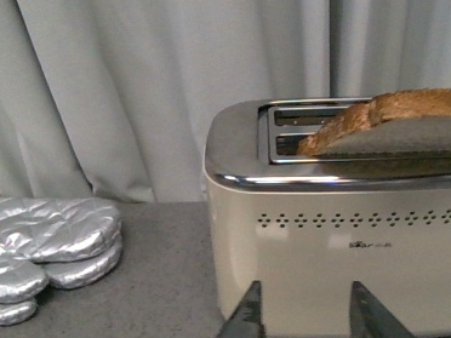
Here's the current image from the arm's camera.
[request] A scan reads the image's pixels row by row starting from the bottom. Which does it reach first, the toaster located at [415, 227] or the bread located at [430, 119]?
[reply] The toaster
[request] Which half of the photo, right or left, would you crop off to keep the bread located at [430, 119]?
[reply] Left
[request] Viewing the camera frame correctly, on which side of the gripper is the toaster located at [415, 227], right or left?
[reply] Right
